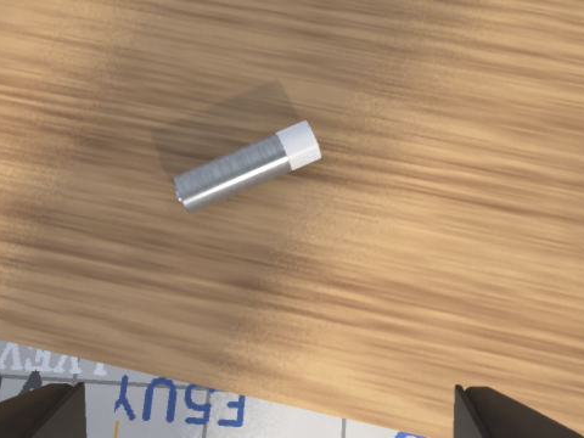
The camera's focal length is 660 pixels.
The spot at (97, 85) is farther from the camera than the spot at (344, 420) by 38 millimetres.
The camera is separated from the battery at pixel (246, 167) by 223 millimetres.
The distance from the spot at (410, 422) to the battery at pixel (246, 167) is 100 millimetres.
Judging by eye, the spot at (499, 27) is 247 millimetres from the camera.
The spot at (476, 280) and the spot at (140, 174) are 124 millimetres apart.
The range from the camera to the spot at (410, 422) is 211 millimetres.
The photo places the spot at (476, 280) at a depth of 222 millimetres.
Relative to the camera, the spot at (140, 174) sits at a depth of 240 millimetres.
